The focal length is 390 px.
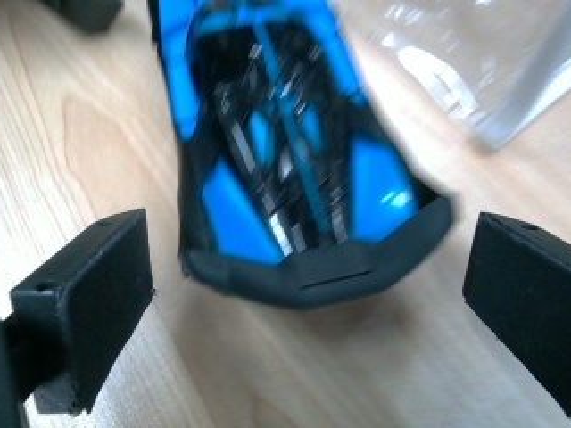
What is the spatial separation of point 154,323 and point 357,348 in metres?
0.060

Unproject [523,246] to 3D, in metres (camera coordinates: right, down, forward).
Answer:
(0.046, 0.006, 0.076)

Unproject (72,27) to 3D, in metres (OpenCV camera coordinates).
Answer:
(-0.093, -0.081, 0.164)

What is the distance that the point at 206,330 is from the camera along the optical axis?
112mm

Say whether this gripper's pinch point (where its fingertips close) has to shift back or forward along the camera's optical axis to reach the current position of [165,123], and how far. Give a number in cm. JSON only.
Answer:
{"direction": "forward", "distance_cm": 3.1}

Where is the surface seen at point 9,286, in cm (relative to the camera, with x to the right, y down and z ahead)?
(-8.4, 2.2, 11.4)

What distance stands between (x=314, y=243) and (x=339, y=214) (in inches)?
0.40

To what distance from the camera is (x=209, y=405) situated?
10.4cm

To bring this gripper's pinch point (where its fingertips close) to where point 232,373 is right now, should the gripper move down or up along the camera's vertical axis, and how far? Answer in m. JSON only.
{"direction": "down", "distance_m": 0.038}

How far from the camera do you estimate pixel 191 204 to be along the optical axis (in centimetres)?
9.9

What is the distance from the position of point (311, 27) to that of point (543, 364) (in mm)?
106

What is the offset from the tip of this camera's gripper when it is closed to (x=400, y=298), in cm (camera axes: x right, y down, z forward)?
(3.1, 2.0, 0.8)

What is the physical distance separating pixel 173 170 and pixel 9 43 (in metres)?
0.098

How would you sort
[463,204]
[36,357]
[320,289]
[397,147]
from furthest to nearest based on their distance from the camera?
[463,204] → [397,147] → [320,289] → [36,357]

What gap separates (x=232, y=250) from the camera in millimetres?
94

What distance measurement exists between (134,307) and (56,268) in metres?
0.022

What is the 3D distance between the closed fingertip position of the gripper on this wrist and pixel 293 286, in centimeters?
2.6

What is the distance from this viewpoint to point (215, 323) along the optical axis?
11.3 cm

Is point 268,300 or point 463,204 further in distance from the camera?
point 463,204

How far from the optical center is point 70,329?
0.059 metres

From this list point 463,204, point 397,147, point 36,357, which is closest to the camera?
point 36,357

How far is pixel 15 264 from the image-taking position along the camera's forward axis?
0.117 metres

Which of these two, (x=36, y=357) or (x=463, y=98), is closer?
(x=36, y=357)

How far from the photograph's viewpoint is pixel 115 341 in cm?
7.3

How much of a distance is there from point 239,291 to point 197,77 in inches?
2.66

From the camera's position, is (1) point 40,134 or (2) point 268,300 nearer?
(2) point 268,300

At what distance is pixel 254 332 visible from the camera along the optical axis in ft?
0.371
